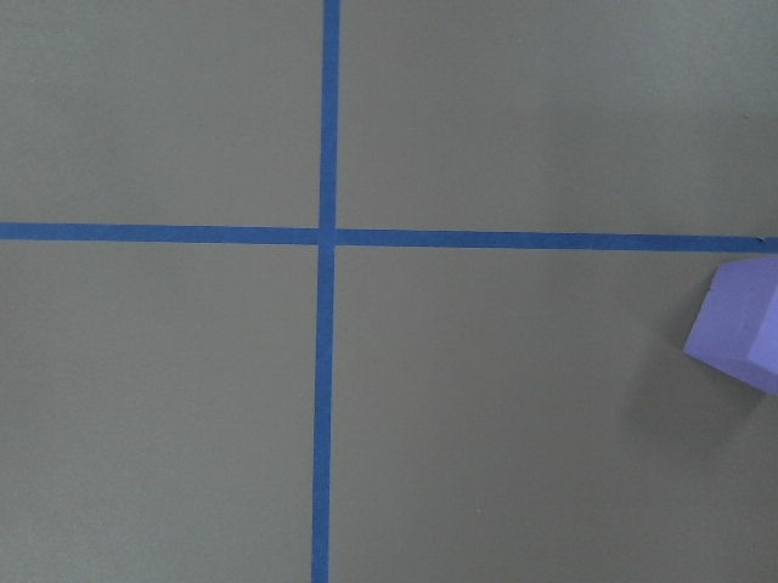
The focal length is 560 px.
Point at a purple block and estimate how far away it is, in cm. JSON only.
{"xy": [733, 337], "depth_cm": 29.7}
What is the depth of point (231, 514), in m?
0.332
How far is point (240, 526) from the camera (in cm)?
33.2
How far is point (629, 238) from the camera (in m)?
0.343
